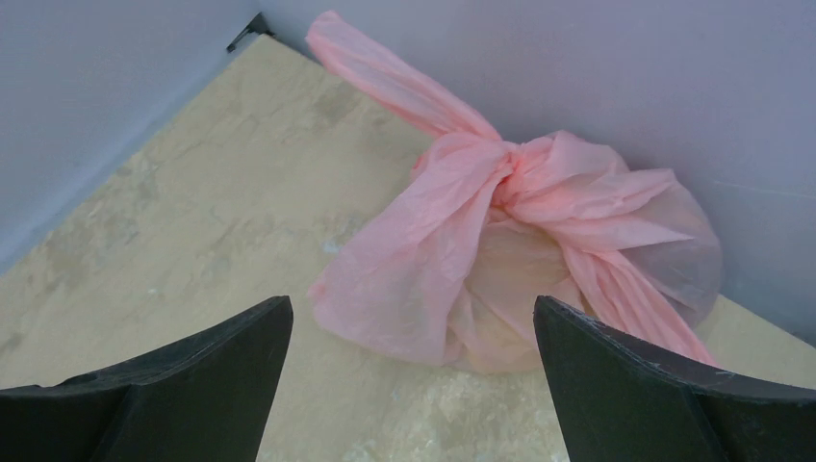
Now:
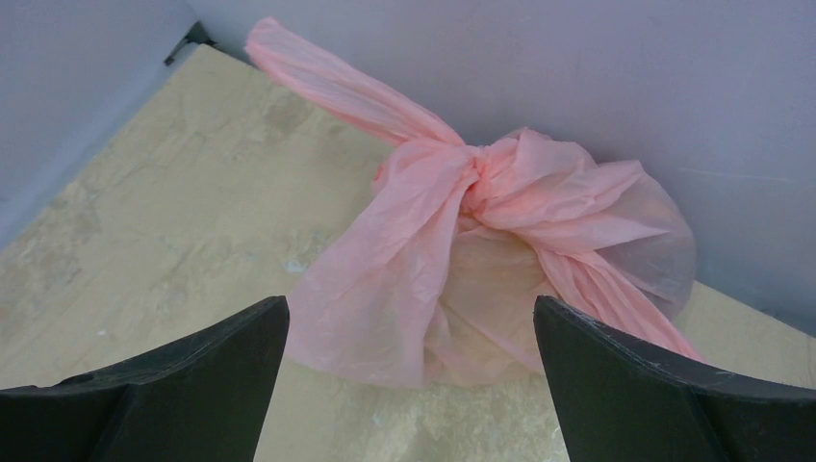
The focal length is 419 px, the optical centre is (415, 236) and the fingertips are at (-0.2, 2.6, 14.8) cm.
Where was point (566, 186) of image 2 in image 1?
[596, 186]
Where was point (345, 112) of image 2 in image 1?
[393, 103]
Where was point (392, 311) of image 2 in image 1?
[420, 288]
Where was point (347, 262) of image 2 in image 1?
[382, 239]
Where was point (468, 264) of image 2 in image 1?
[495, 253]
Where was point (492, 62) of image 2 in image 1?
[536, 65]
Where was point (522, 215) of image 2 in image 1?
[550, 210]
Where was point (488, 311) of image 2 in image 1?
[510, 299]
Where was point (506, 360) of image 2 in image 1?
[524, 347]
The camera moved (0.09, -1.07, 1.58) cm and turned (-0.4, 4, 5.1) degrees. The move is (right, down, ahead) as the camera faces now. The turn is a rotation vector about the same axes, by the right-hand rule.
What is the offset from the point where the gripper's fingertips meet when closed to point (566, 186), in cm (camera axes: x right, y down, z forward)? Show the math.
In image 1: (596, 186)
Lens distortion: small
With the camera's turn undone = (596, 186) rotated by (0.4, -4, -5.1) degrees = (557, 170)
Parallax in y = 170 − 186 = -16 px
Pixels from centre = 170 − 236 = -66 px
Depth = (focal length × move down − pixels from centre × move ahead) / parallax = (419 × (-1.07) − (-66) × 1.58) / (-16) = (-448.33 − (-104.28)) / (-16) = -344.05 / (-16) = 21.5 cm
Right of the camera = (x − centre x) × depth / focal length = (566 − 415) × 21.5 / 419 = 7.7 cm
Down from the camera = (y − centre y) × depth / focal length = (186 − 236) × 21.5 / 419 = -2.6 cm
From the fingertips = (right, down, depth) − fingertips = (7.7, -2.6, 21.5) − (-0.2, 2.6, 14.8) = (7.9, -5.2, 6.7) cm
Between the fingers? no
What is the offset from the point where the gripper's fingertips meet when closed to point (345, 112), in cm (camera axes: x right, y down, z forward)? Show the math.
In image 1: (393, 103)
Lens distortion: small
With the camera's turn undone = (393, 103) rotated by (0.4, -4, -5.1) degrees = (351, 103)
Parallax in y = 103 − 112 = -9 px, too small to triangulate
Depth ≈ 25.1 cm
Right of the camera = (x − centre x) × depth / focal length = (345 − 415) × 25.1 / 419 = -4.2 cm
Down from the camera = (y − centre y) × depth / focal length = (112 − 236) × 25.1 / 419 = -7.4 cm
From the fingertips = (right, down, depth) − fingertips = (-4.2, -7.4, 25.1) − (-0.2, 2.6, 14.8) = (-4.0, -10.0, 10.3) cm
Between the fingers? no
